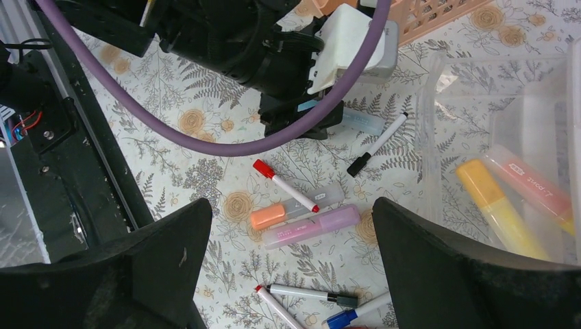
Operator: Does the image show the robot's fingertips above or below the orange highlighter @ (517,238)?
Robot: above
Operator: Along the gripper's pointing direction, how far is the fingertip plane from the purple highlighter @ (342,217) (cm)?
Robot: 9 centimetres
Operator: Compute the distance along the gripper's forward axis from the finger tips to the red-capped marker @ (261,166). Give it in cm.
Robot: 16 centimetres
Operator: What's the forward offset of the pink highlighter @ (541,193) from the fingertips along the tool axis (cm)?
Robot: 6 centimetres
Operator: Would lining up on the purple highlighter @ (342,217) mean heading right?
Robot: yes
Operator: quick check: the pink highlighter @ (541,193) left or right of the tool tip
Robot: right
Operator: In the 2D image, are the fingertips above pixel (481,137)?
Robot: no
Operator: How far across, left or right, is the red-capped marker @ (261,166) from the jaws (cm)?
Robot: 4 centimetres left
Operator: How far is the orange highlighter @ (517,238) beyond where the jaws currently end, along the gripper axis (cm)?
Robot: 3 centimetres
